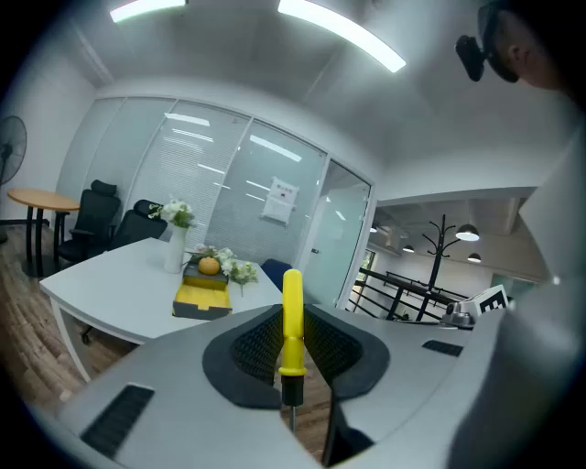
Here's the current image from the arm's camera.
Q: Give a pixel on a yellow-handled screwdriver, and its distance along the optical axis in feet.
A: column 291, row 323, 0.3 feet
Q: What distance separates the point at column 224, row 139 from the point at column 307, row 220?
A: 4.7 feet.
